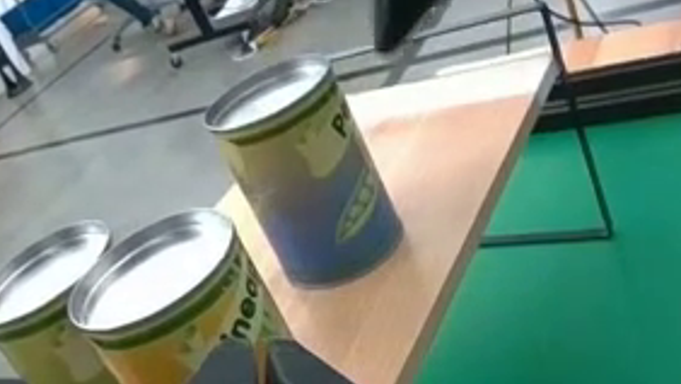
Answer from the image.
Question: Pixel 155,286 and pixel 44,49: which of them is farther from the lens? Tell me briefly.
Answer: Looks like pixel 44,49.

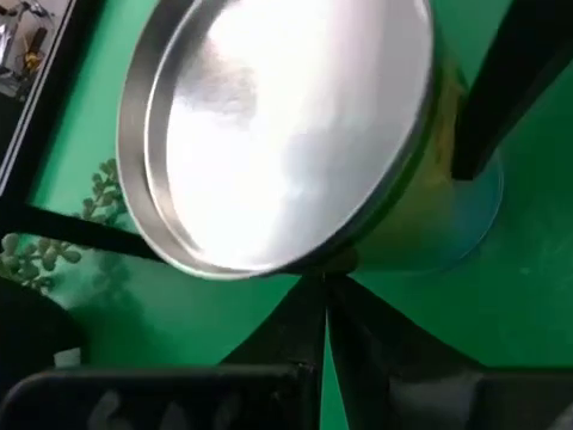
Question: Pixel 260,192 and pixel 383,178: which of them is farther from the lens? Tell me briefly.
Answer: Looks like pixel 260,192.

